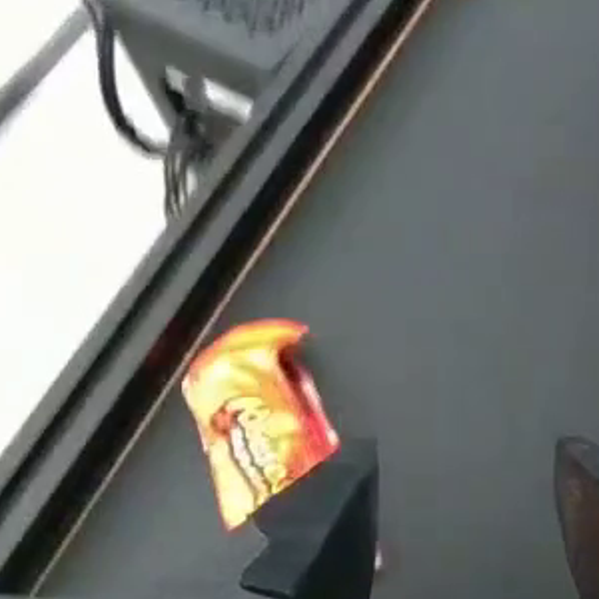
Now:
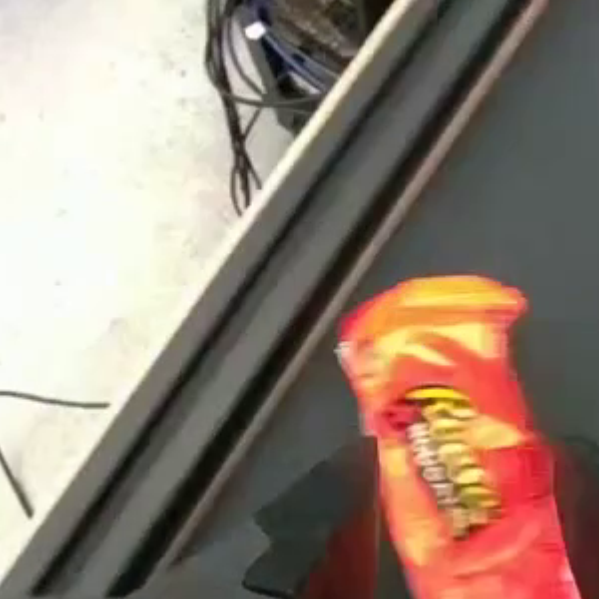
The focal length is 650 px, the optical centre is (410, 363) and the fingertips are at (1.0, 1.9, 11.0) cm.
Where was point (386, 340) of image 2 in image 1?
[210, 370]
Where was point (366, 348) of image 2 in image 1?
[198, 378]
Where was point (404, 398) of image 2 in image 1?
[224, 409]
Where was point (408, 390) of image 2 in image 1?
[226, 403]
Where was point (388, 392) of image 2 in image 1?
[213, 406]
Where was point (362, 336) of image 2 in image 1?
[197, 371]
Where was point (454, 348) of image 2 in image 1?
[252, 369]
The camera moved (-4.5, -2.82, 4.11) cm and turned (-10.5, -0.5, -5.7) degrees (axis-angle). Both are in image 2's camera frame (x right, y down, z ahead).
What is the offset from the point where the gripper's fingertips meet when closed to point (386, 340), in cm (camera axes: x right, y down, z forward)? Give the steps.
In image 1: (210, 370)
Lens distortion: small
With the camera's turn undone = (210, 370) rotated by (10.5, 0.5, 5.7) degrees = (219, 230)
Disparity in x = 219 − 386 = -167 px
Pixels from centre = 219 − 410 = -191 px
Depth = (focal length × move right − pixels from centre × move ahead) / disparity = (650 × (-4.5) − (-191) × 4.11) / (-167) = (-2925 − (-785.01)) / (-167) = -2139.99 / (-167) = 12.8 cm
Right of the camera = (x − centre x) × depth / focal length = (386 − 410) × 12.8 / 650 = -0.5 cm
Down from the camera = (y − centre y) × depth / focal length = (340 − 363) × 12.8 / 650 = -0.5 cm
From the fingertips = (right, down, depth) − fingertips = (-0.5, -0.5, 12.8) − (1.0, 1.9, 11.0) = (-1.5, -2.4, 1.8) cm
Between the fingers? no
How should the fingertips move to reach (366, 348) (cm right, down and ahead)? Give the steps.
In image 1: (198, 378)
Lens distortion: small
With the camera's turn undone = (198, 378) rotated by (10.5, 0.5, 5.7) degrees = (207, 237)
Disparity in x = 207 − 366 = -159 px
Pixels from centre = 207 − 410 = -203 px
Depth = (focal length × move right − pixels from centre × move ahead) / disparity = (650 × (-4.5) − (-203) × 4.11) / (-159) = (-2925 − (-834.33)) / (-159) = -2090.67 / (-159) = 13.1 cm
Right of the camera = (x − centre x) × depth / focal length = (366 − 410) × 13.1 / 650 = -0.9 cm
Down from the camera = (y − centre y) × depth / focal length = (348 − 363) × 13.1 / 650 = -0.3 cm
From the fingertips = (right, down, depth) − fingertips = (-0.9, -0.3, 13.1) − (1.0, 1.9, 11.0) = (-1.9, -2.2, 2.1) cm
Between the fingers? no
